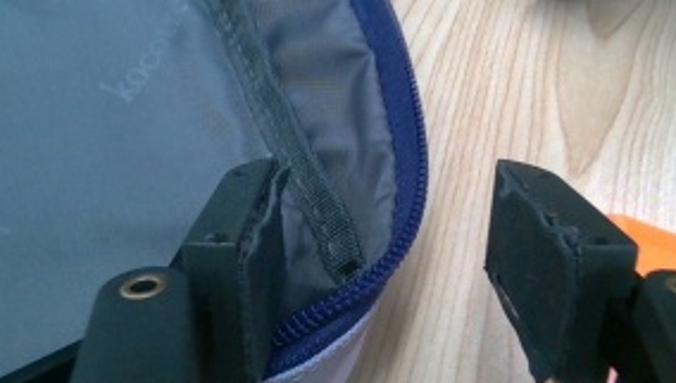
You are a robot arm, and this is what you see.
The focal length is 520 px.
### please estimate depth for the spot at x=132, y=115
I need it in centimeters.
11.9

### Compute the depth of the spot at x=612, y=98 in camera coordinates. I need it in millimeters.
161

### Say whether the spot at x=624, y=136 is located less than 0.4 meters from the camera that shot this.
yes

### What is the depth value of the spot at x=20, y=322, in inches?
3.7

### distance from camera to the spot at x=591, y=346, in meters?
0.074

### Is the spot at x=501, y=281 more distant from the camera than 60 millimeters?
yes

